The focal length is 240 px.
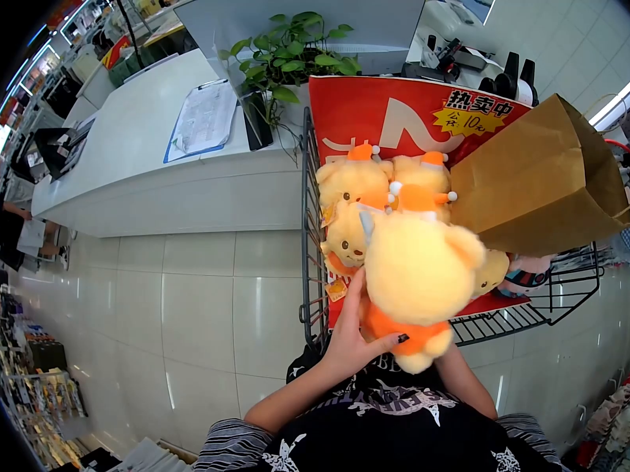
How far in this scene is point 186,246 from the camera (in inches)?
58.71

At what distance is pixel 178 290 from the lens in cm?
143.3

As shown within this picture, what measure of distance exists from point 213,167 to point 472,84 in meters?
1.35

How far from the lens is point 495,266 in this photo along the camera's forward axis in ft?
1.29

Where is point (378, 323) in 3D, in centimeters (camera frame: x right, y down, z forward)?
(7.5, 10.5, 27.2)

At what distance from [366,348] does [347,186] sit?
308mm

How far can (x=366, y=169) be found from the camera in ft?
1.47

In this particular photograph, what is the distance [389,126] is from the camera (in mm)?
378

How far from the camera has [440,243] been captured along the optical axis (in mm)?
208

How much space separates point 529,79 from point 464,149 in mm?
299

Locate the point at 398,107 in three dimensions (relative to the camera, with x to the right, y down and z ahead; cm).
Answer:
(12.5, -20.5, 32.7)

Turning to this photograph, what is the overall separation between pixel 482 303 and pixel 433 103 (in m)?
0.50

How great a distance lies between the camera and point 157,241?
5.130 ft

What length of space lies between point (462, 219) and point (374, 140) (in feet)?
0.72

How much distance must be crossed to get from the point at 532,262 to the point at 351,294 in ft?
1.51

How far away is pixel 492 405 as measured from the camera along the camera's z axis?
26.1 centimetres

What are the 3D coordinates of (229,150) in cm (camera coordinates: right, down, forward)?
(-22.1, -21.8, 56.3)

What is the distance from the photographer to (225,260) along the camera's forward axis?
1.44 meters
